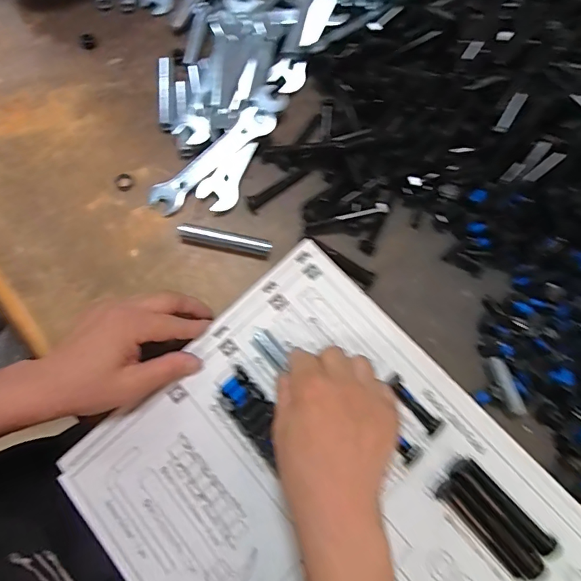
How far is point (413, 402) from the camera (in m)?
0.362
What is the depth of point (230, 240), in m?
0.425
